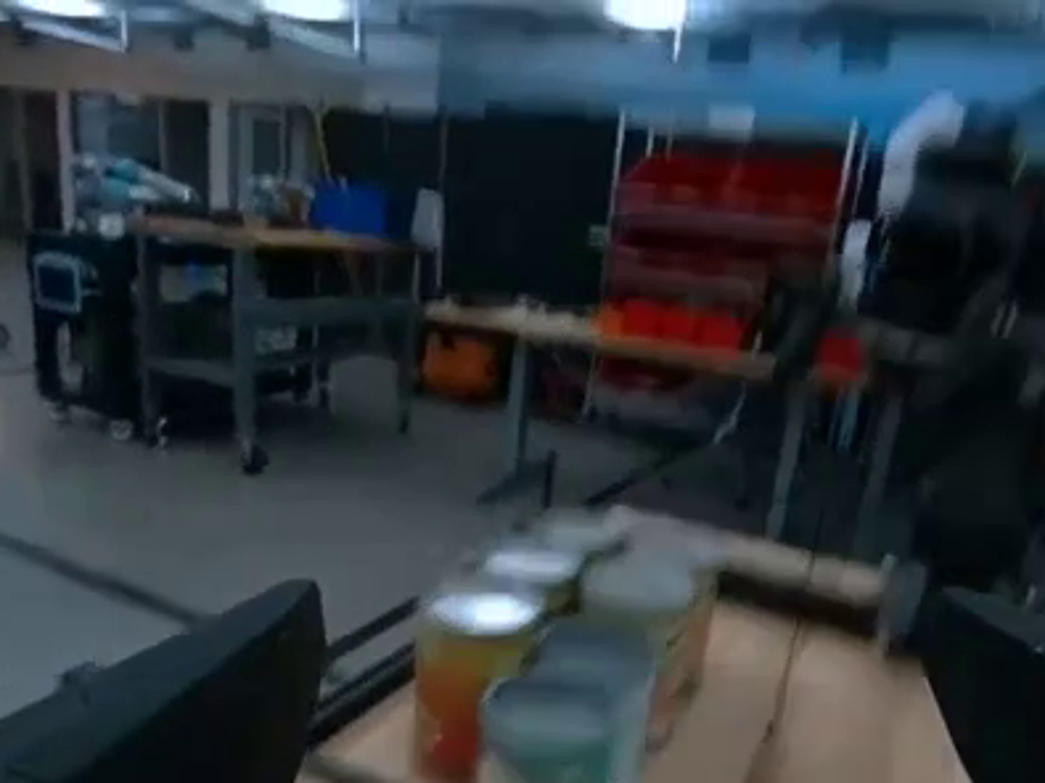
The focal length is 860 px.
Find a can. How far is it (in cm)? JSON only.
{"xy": [482, 620], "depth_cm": 43.8}
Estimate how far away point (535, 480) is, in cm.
404.7
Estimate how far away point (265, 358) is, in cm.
422.0
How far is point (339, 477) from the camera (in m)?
3.805
